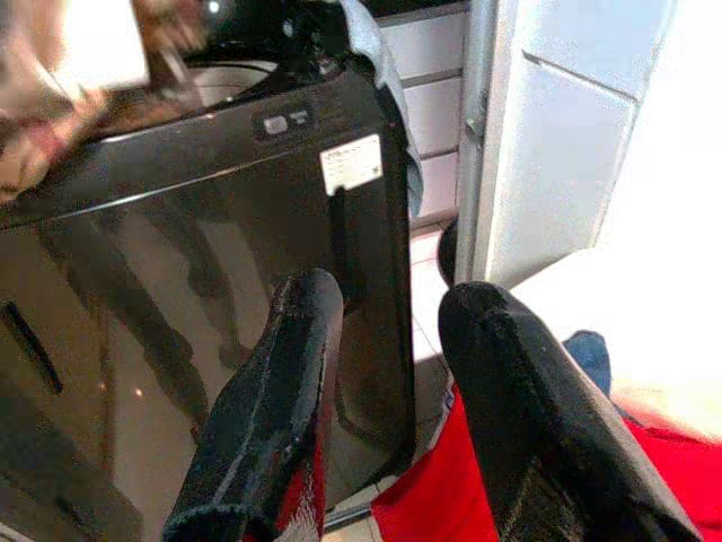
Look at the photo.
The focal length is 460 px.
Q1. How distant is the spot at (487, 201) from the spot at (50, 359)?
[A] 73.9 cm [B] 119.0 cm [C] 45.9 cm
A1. C

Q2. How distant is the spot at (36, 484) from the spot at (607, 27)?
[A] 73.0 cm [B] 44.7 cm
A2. A

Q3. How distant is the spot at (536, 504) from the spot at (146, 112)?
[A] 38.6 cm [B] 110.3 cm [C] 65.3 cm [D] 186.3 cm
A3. A

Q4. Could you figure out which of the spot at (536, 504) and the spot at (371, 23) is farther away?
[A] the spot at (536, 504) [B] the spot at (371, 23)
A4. B

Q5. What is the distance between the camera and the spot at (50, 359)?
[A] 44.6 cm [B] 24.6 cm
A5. A

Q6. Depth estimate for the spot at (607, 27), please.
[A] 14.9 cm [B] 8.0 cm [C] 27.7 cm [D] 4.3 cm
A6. C

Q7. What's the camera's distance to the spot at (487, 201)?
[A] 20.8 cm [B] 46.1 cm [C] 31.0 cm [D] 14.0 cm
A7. B

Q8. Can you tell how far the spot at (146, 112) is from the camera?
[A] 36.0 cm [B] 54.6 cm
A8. A

